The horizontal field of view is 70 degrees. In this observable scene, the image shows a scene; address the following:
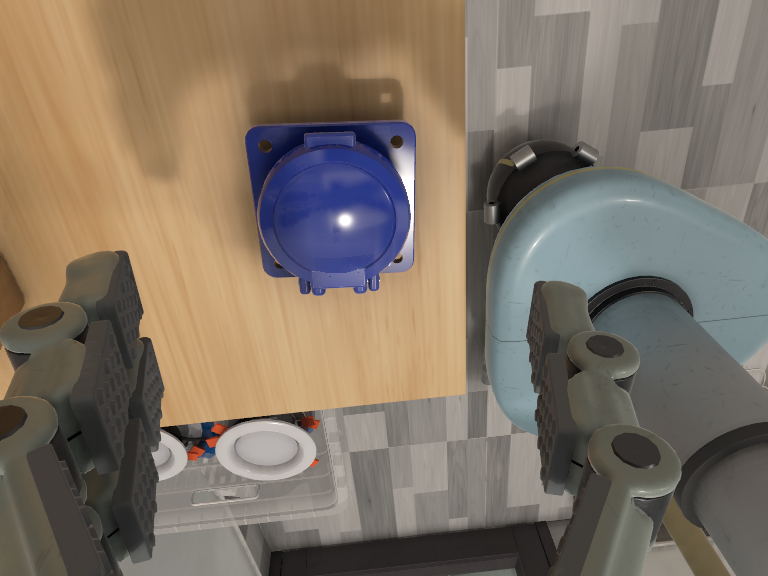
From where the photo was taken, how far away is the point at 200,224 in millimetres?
221

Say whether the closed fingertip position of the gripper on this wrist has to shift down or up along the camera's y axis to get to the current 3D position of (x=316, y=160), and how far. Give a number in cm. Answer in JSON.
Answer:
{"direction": "up", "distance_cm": 4.9}

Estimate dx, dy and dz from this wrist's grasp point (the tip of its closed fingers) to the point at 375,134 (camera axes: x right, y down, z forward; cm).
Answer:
(0.8, -6.0, 3.7)

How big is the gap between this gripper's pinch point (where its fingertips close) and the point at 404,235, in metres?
0.052

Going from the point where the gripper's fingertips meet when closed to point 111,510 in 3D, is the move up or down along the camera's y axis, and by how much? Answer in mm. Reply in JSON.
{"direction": "down", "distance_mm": 33}

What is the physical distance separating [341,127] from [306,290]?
5.8 centimetres

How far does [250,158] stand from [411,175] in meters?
0.055

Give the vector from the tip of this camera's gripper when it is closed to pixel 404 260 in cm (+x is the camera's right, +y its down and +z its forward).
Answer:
(1.9, -2.0, 6.2)

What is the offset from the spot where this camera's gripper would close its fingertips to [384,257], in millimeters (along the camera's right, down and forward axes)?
(11, -20, 44)

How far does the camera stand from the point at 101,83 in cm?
19.2

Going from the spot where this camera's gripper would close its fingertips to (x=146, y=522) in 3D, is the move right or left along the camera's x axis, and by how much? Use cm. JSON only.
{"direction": "left", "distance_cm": 3.6}

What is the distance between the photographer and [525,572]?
1394mm

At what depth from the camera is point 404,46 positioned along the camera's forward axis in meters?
0.192

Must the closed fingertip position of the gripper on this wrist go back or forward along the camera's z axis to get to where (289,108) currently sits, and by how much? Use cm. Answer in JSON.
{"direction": "forward", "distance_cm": 5.5}

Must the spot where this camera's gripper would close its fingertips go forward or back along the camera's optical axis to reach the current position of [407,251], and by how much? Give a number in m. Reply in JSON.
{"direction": "forward", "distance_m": 0.060}

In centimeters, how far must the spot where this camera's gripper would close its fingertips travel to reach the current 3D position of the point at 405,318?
10.8

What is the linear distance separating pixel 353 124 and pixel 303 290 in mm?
60

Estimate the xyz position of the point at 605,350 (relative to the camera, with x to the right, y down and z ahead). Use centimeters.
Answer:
(4.7, 1.3, 11.7)

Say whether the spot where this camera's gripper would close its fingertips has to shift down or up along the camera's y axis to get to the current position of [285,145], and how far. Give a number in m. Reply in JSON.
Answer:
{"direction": "up", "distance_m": 0.057}

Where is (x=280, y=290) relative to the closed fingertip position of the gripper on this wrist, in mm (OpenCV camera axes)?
(-34, -8, 94)
